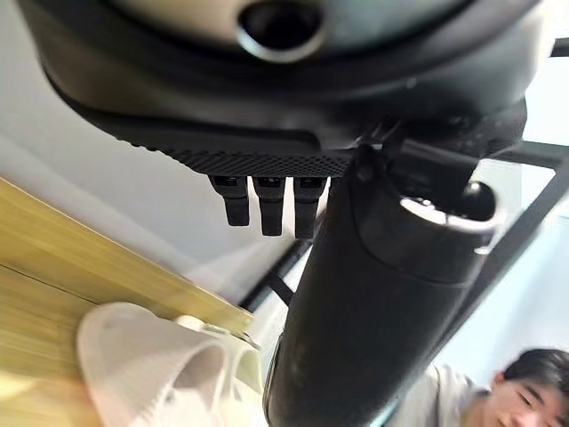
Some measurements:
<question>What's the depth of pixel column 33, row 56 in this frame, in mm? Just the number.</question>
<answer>266</answer>
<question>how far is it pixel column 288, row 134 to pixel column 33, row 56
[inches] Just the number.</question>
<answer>14.4</answer>
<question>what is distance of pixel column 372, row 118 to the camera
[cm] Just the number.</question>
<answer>5.5</answer>
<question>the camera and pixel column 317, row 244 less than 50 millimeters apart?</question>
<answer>Nope.</answer>
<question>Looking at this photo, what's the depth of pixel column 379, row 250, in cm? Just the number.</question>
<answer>6.2</answer>
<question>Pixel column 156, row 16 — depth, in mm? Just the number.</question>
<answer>43</answer>
